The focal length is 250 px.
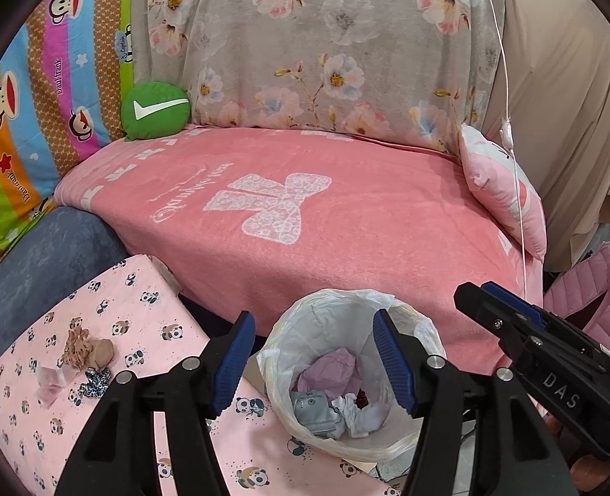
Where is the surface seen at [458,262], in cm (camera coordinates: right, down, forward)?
(28.3, 2.7, 39.3)

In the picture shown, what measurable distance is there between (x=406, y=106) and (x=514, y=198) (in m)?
0.477

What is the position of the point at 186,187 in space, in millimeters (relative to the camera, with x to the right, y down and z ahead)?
(-284, -145, 536)

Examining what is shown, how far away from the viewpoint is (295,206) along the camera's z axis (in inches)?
19.28

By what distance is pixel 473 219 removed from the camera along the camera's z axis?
49.3 cm

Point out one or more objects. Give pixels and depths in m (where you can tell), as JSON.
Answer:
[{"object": "white plastic bag", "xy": [350, 299], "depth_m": 0.361}, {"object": "panda-print cloth", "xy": [149, 309], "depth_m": 0.332}, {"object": "striped cartoon sheet", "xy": [48, 108]}, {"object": "pink blanket", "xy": [350, 229], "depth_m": 0.447}, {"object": "black-and-white band", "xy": [94, 384]}, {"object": "pink wrapper", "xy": [52, 384]}]

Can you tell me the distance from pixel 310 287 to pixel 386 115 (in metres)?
0.700

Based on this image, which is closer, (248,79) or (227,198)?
(227,198)

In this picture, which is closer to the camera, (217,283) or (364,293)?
(364,293)

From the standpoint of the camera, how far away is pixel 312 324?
379mm

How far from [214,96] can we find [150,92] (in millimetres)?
334

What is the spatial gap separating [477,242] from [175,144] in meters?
1.001

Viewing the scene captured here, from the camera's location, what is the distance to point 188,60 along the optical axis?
2.512ft

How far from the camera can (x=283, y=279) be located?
392 millimetres

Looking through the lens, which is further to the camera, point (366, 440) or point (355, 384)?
point (355, 384)

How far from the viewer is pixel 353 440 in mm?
351

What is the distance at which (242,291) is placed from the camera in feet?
1.449

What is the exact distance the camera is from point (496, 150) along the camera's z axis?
0.517m
